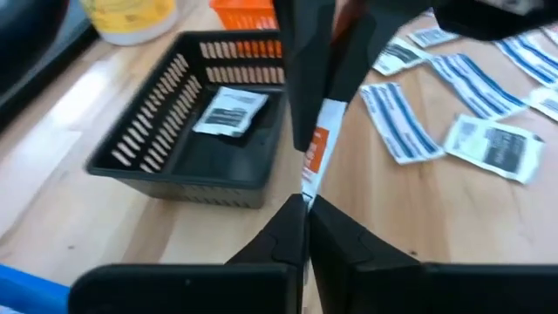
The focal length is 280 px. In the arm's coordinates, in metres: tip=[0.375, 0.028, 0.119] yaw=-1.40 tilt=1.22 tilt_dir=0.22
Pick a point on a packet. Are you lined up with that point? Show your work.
Packet: at (307, 189)
Spot straight below the gripper: (307, 208)
Error right in the picture ≈ 0.001 m
Error up in the picture ≈ 0.001 m
Picture right, in the arm's axes = (cos(yaw), sin(yaw)) = (cos(-1.40), sin(-1.40)) = (0.170, -0.985)
Picture up, in the arm's axes = (-sin(yaw), cos(yaw)) = (0.985, 0.170)
Move = error right · picture right + error up · picture up = 0.001 · (0.170, -0.985) + 0.001 · (0.985, 0.170) = (0.001, -0.001) m
Target = tip + move = (0.375, 0.028) + (0.001, -0.001) = (0.376, 0.027) m
Distance to move = √(0.001² + (-0.001)²) = 0.001 m
Lined up (within 0.02 m)? 0.001 < 0.02, so yes
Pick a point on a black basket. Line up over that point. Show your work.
Black basket: at (188, 131)
Spot straight below the gripper: (307, 208)
Error right in the picture ≈ -0.099 m
Error up in the picture ≈ 0.136 m
Picture right, in the arm's axes = (cos(yaw), sin(yaw)) = (cos(-1.40), sin(-1.40)) = (0.170, -0.985)
Picture up, in the arm's axes = (-sin(yaw), cos(yaw)) = (0.985, 0.170)
Move = error right · picture right + error up · picture up = -0.099 · (0.170, -0.985) + 0.136 · (0.985, 0.170) = (0.117, 0.121) m
Target = tip + move = (0.375, 0.028) + (0.117, 0.121) = (0.492, 0.149) m
Distance to move = √(0.117² + 0.121²) = 0.168 m
Lined up already (within 0.02 m)? 0.168 ≥ 0.02, so no
